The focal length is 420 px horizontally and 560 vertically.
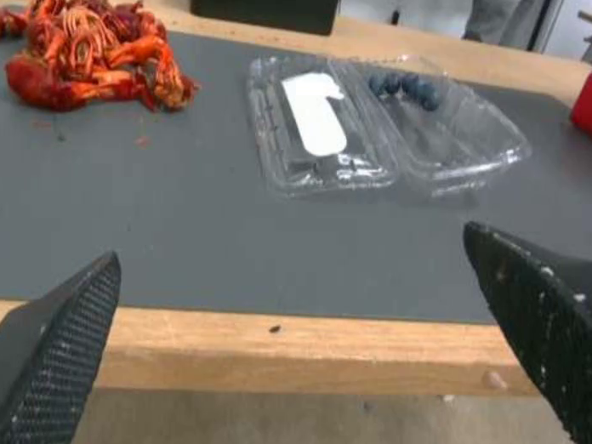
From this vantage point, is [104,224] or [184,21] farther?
[184,21]

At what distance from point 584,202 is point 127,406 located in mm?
973

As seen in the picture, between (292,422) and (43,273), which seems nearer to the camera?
(43,273)

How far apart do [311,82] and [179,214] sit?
0.627 ft

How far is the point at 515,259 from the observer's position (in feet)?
0.332

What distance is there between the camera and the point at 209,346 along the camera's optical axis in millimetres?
197

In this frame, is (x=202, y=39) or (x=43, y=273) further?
(x=202, y=39)

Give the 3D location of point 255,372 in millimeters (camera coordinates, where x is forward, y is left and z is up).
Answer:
(206, 20, -56)

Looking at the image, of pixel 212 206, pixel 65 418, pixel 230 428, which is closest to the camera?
pixel 65 418

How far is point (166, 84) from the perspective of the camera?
345 mm

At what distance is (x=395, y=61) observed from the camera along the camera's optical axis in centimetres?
63.7

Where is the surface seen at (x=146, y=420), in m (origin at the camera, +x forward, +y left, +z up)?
(0.988, 0.367, -0.367)

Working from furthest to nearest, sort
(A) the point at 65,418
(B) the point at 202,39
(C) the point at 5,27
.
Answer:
1. (B) the point at 202,39
2. (C) the point at 5,27
3. (A) the point at 65,418

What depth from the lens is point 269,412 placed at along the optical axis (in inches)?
42.86

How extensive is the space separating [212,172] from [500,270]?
0.746 ft

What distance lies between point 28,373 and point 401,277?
22.6cm

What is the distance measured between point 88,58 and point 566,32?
349.4 cm

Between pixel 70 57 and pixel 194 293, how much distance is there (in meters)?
0.235

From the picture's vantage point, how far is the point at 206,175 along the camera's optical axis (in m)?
0.296

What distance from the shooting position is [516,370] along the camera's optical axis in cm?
23.7

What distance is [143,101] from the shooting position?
13.97 inches

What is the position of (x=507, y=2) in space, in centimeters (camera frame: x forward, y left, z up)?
(189.9, -92.1, 72.4)

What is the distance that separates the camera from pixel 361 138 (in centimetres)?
35.5
